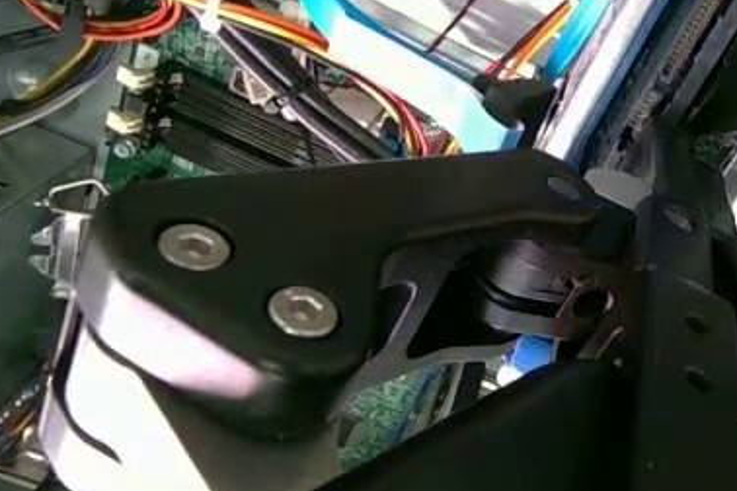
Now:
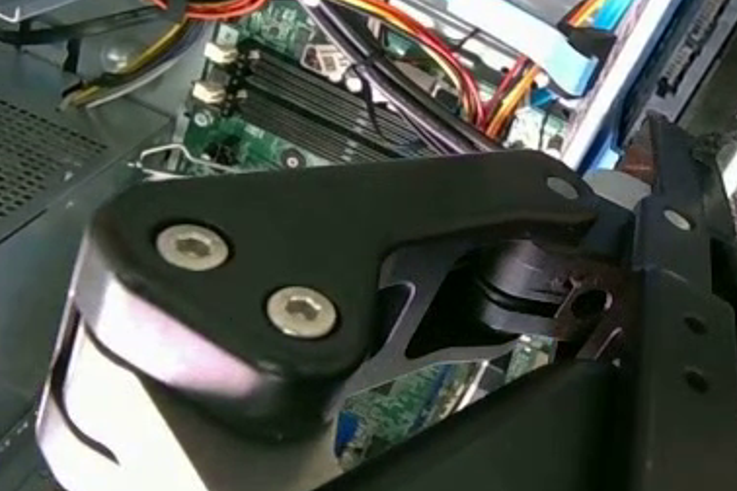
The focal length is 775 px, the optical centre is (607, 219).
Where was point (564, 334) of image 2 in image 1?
on the gripper
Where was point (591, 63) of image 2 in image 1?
[515, 131]
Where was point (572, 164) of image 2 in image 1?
hidden
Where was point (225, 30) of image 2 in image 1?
[143, 50]
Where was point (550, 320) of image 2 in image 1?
on the gripper
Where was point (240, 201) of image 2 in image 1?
on the gripper
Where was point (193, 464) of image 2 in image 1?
on the gripper
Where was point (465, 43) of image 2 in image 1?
hidden
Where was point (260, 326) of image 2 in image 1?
on the gripper
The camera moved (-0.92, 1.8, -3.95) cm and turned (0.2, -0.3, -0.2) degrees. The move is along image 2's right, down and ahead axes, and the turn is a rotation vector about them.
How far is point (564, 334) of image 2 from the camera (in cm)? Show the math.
Match in image 1: it moves with the camera, so can't triangulate
Estimated depth ≈ 11.3 cm
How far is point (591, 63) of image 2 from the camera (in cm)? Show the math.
Match in image 1: (515, 131)
Lens distortion: small
Corrected for the turn = (515, 131) rotated by (-0.2, 0.3, 0.2) degrees = (519, 133)
Disparity in x = 519 - 591 = -72 px
Pixels from centre = 519 - 607 = -88 px
Depth = (focal length × move right - pixels from centre × move ahead) / disparity = (775 × (-0.92) - (-88) × (-3.95)) / (-72) = (-713 - 347.6) / (-72) = -1060.6 / (-72) = 14.7 cm
